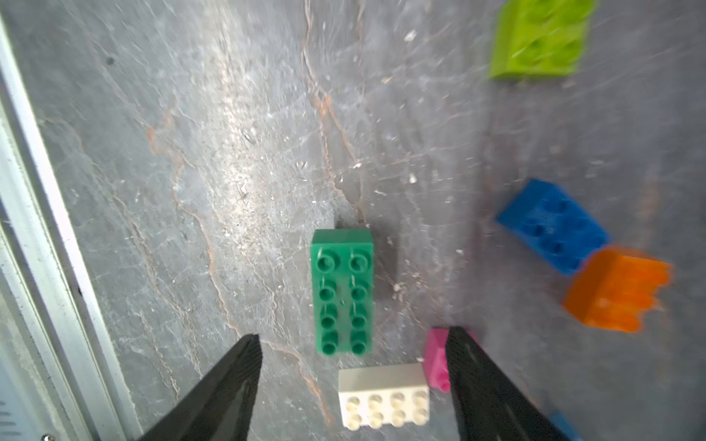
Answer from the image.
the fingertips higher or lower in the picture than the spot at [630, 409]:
higher
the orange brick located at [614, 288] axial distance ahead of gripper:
5.6 centimetres
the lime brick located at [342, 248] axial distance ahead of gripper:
3.9 centimetres
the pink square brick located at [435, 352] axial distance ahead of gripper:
5.0 centimetres
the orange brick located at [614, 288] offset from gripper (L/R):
right by 16.5 centimetres
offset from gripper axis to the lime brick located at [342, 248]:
left by 0.4 centimetres / up by 1.9 centimetres
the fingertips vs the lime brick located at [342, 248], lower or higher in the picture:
lower
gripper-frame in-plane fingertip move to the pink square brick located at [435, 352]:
right by 5.9 centimetres / down by 6.8 centimetres
